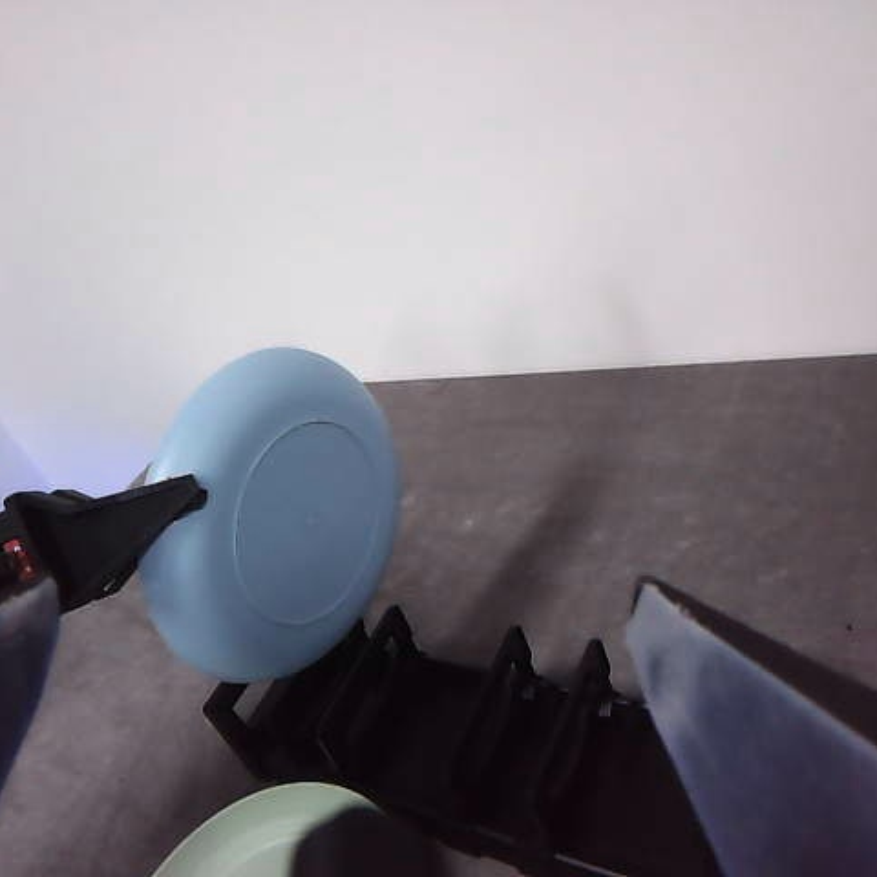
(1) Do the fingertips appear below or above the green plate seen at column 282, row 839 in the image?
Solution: Above.
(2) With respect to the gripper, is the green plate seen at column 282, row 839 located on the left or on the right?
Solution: Left.
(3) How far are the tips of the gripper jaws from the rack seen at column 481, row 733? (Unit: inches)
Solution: 2.0 inches.
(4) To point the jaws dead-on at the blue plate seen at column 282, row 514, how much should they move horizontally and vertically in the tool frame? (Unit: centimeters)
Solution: Left 3.2 centimeters, down 10.9 centimeters.
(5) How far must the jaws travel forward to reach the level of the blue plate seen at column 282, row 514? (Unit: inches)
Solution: 9.7 inches.
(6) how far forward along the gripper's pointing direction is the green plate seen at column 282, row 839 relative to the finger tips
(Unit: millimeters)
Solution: 260 millimeters.
